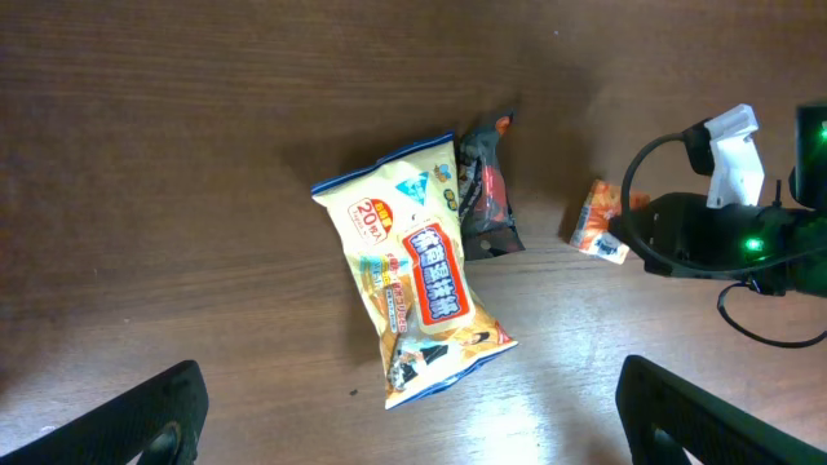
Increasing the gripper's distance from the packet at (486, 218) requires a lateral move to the left.
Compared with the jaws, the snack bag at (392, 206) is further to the left in the image.
